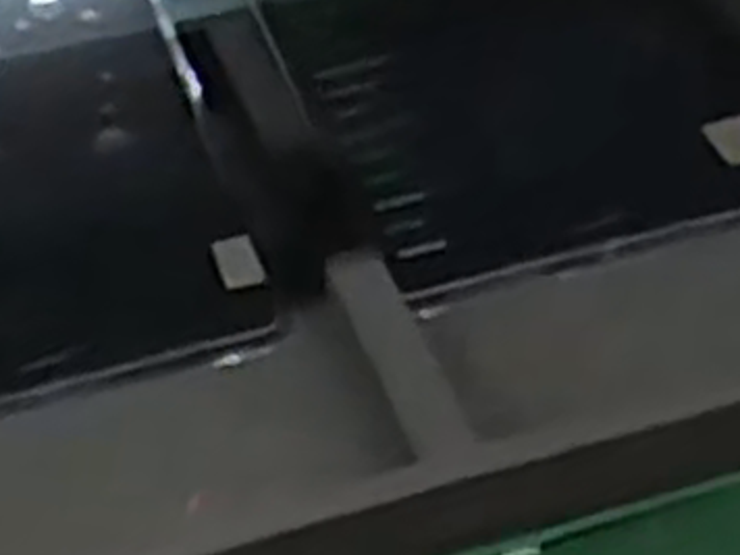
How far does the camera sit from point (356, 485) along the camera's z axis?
1.608 feet

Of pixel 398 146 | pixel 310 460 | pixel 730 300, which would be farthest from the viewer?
pixel 398 146

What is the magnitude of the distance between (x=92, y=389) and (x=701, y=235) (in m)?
0.227

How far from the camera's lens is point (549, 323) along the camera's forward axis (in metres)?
0.564

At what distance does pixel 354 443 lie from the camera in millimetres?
508

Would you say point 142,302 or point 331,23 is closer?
point 142,302

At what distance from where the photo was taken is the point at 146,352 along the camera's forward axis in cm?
56.0

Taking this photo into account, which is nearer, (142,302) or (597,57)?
(142,302)

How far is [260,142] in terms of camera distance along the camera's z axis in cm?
62.0

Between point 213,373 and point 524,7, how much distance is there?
23.0cm

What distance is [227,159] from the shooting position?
2.014ft

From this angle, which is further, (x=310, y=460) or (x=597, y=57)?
(x=597, y=57)

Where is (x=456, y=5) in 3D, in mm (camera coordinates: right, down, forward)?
(37, -116, 680)

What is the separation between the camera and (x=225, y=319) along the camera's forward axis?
0.567 metres

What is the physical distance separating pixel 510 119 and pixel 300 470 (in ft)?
0.643

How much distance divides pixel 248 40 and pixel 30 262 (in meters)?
0.144

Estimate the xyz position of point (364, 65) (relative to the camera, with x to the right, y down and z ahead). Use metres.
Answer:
(-0.002, -0.087, 0.652)

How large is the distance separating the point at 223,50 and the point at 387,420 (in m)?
0.219

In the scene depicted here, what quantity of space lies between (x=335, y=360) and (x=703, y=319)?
0.428 feet

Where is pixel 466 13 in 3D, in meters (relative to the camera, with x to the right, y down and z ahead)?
(0.041, -0.112, 0.675)

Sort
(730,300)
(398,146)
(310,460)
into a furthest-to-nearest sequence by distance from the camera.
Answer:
(398,146), (730,300), (310,460)

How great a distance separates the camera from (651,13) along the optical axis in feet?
2.225

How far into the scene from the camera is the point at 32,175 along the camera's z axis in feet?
1.995
